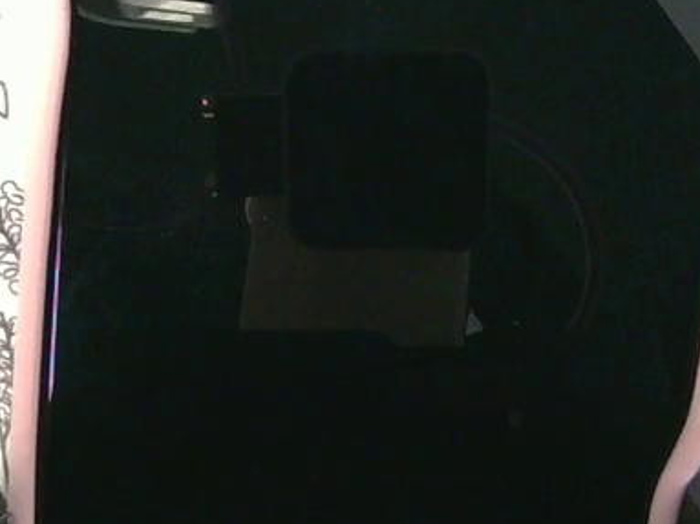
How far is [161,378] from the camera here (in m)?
0.092

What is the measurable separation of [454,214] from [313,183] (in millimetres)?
17

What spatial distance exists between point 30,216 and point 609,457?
0.075 metres

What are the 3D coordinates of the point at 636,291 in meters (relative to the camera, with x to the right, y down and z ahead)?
(0.034, 0.003, 0.095)

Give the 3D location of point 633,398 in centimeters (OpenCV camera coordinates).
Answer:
(3.4, 1.6, 9.5)

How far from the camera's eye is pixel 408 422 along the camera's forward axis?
0.094 meters

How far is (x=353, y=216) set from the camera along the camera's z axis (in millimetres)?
91

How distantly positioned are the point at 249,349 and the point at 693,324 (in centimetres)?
5.3

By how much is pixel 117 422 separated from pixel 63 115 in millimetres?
36

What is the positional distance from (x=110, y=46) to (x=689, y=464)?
0.084 meters

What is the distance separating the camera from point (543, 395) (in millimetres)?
95

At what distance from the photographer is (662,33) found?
9.2 cm

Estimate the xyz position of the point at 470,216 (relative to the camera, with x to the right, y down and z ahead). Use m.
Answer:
(0.014, -0.005, 0.092)

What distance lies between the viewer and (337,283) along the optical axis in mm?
92

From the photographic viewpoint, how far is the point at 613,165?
0.093m

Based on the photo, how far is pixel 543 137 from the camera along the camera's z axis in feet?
0.302

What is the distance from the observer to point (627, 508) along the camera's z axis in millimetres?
96

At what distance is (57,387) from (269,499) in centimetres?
2.8
